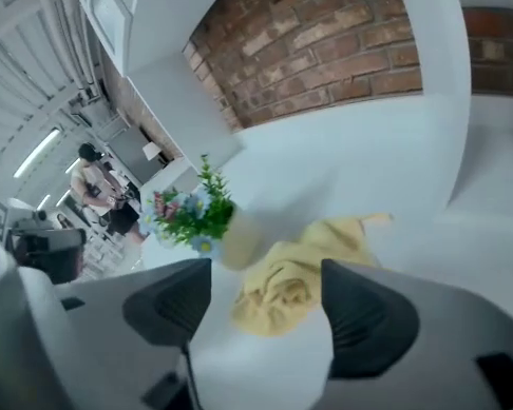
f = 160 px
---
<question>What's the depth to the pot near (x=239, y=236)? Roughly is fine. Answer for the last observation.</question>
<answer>246 millimeters</answer>
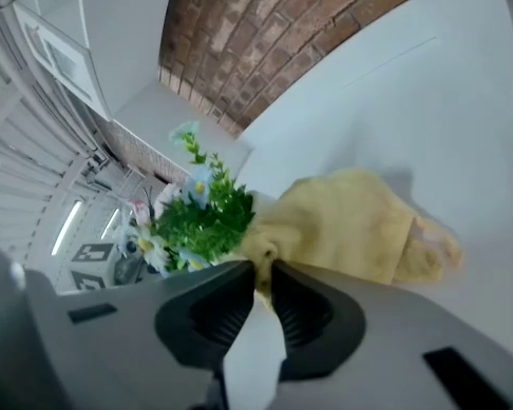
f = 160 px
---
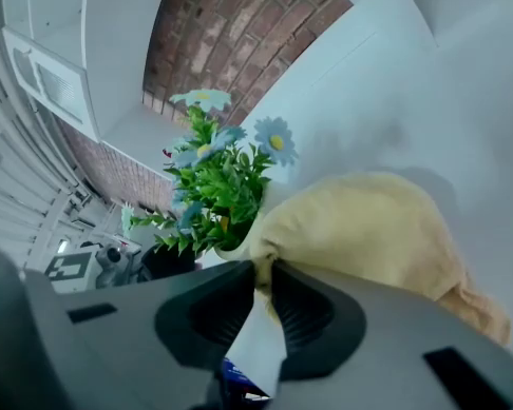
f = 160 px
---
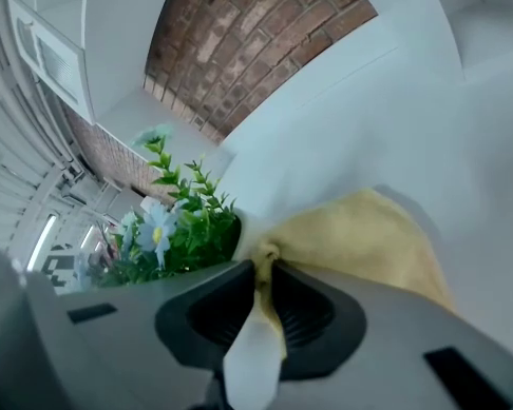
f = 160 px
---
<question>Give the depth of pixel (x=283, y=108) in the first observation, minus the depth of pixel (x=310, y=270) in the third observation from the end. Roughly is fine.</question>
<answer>407 millimeters</answer>
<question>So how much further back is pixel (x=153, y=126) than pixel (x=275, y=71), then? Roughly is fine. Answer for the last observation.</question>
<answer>116 millimeters</answer>
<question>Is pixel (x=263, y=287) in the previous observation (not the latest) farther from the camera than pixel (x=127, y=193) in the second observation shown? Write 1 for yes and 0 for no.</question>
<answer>0</answer>
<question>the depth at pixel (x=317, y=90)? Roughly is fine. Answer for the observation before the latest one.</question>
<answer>324 millimeters</answer>
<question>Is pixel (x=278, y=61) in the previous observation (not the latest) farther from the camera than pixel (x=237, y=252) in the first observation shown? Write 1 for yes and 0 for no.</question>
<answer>1</answer>
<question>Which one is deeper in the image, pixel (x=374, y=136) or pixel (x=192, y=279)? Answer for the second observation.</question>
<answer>pixel (x=374, y=136)</answer>
